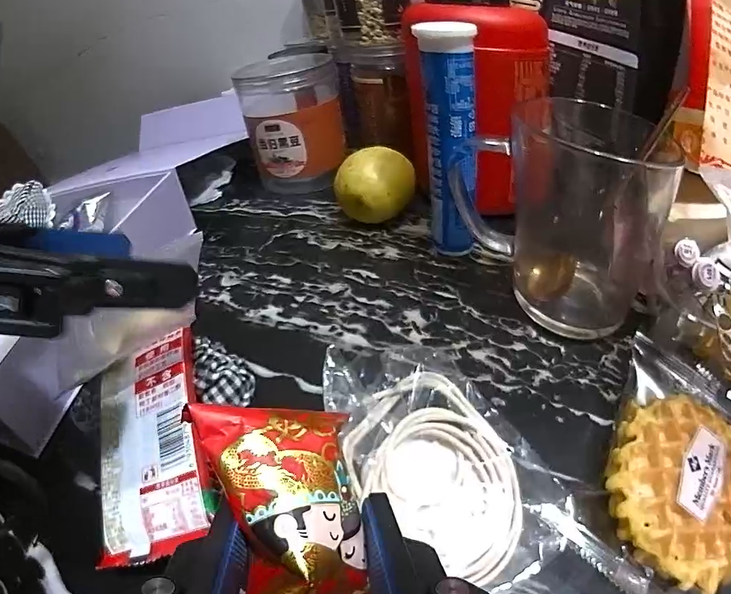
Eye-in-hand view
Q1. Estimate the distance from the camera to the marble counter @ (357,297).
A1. Maybe 265 millimeters.

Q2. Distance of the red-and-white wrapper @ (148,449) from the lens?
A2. The camera is 162 millimeters from the red-and-white wrapper @ (148,449).

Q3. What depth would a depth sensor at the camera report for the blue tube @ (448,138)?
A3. Somewhere near 234 millimeters.

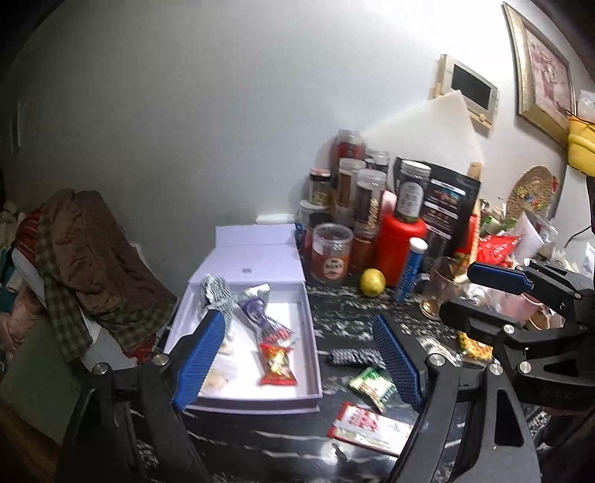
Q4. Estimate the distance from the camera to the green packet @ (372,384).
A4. Maybe 284 millimeters.

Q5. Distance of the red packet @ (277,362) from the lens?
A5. The camera is 304 millimeters from the red packet @ (277,362).

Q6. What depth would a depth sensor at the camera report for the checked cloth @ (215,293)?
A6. Somewhere near 353 millimeters.

